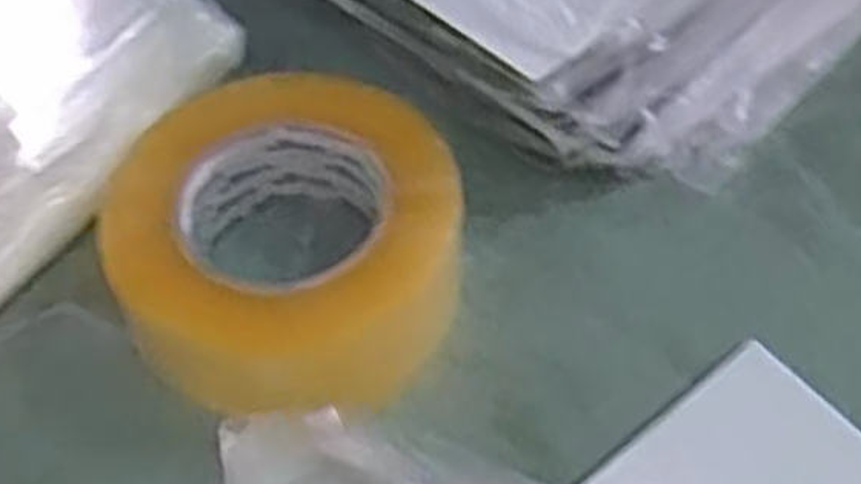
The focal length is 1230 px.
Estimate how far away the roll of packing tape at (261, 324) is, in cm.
47.6
